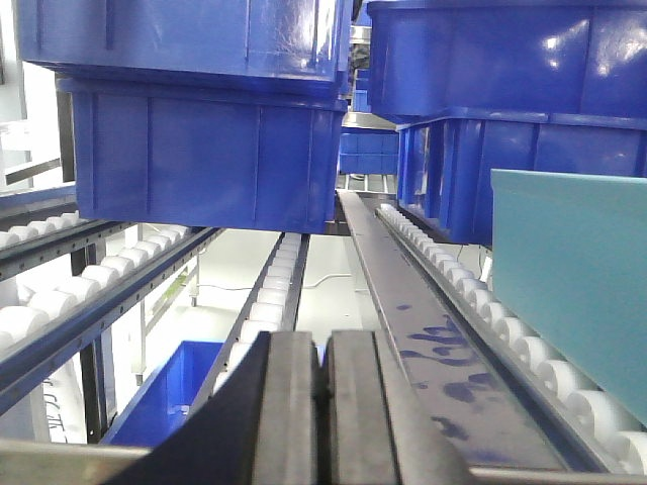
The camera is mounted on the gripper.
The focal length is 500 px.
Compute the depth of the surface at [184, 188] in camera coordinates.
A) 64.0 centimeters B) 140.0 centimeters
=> A) 64.0 centimeters
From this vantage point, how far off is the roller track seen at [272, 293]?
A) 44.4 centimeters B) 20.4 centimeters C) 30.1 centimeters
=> A) 44.4 centimeters
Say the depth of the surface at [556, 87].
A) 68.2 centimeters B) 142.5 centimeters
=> A) 68.2 centimeters
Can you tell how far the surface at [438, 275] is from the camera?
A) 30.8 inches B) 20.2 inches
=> B) 20.2 inches
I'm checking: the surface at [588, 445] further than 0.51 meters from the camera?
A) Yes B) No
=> B) No
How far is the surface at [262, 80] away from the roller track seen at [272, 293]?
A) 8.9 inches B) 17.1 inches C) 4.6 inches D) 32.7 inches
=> A) 8.9 inches
